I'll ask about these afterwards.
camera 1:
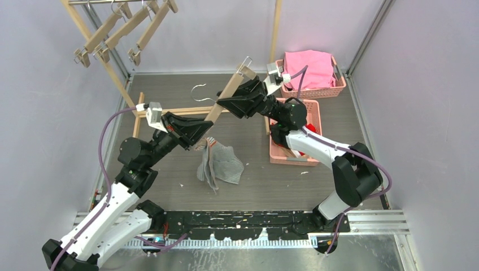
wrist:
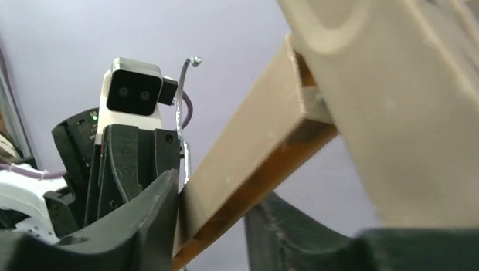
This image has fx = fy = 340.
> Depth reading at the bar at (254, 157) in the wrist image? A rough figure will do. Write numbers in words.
eight centimetres
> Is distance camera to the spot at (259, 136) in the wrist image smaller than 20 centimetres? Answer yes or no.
yes
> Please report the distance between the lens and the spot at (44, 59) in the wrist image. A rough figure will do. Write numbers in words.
sixty-nine centimetres
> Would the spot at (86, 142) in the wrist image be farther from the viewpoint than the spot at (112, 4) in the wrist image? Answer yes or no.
no
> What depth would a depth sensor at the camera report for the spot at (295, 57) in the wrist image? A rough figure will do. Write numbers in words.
seven centimetres
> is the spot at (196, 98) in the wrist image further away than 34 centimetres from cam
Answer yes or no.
yes
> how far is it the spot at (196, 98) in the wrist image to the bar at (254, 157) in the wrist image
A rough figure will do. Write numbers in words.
sixty-four centimetres
